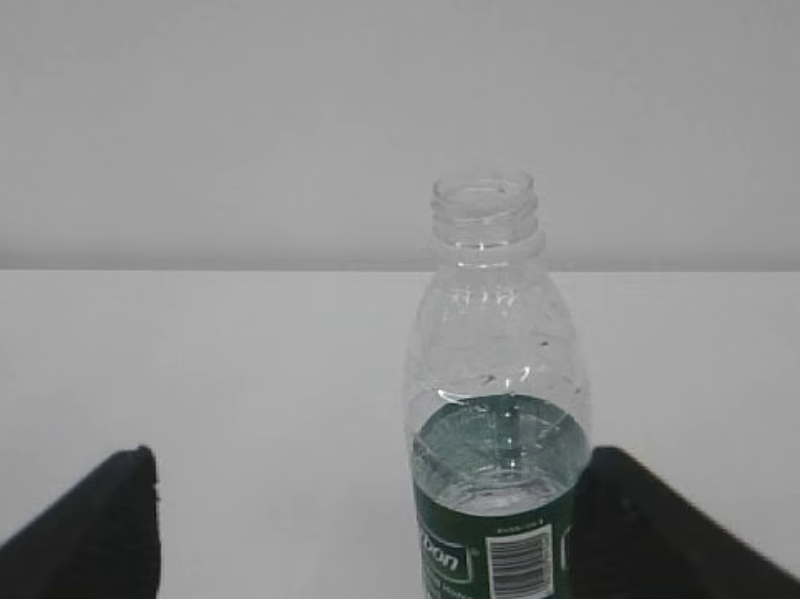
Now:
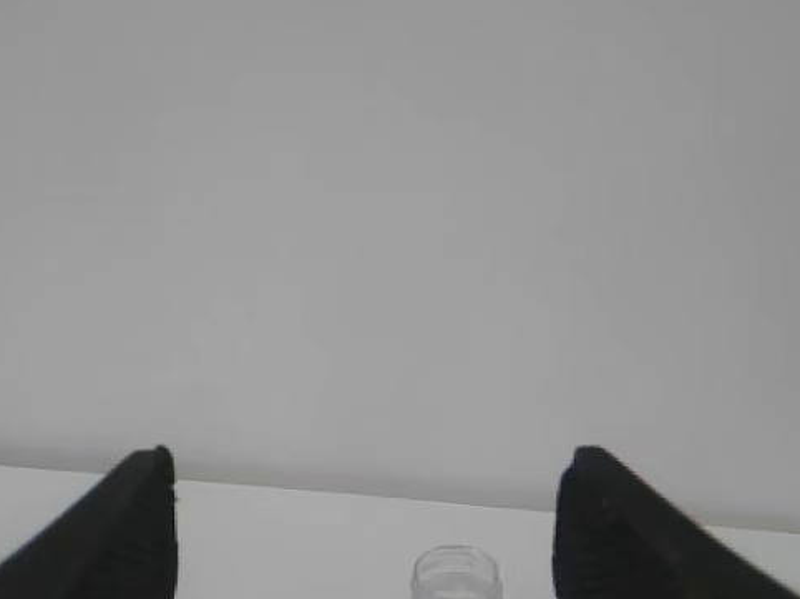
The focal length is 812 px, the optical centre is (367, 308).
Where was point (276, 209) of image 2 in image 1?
out of view
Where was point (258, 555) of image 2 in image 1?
[278, 325]
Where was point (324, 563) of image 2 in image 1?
[347, 328]
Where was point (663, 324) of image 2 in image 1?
[714, 38]
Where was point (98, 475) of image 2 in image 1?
[111, 271]
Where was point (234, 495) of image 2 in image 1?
[252, 279]
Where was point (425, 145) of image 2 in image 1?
out of view
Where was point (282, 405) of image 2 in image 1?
[296, 179]
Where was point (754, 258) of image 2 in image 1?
out of view
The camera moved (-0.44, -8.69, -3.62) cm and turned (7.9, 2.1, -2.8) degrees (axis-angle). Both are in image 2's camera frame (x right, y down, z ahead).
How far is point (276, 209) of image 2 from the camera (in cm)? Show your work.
Match in image 1: out of view, so can't triangulate
Depth by eye ≈ 53.5 cm
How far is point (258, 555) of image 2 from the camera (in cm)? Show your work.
Match in image 1: (278, 325)
Lens distortion: small
With the camera's turn undone = (278, 325) rotated by (-7.9, -2.1, 2.8) degrees = (243, 433)
Parallax in y = 433 − 555 = -122 px
Pixels from centre = 433 − 308 = 125 px
Depth = (focal length × move down − pixels from centre × move ahead) / parallax = (812 × (-8.69) − 125 × (-3.62)) / (-122) = (-7056.28 − (-452.5)) / (-122) = -6603.78 / (-122) = 54.1 cm
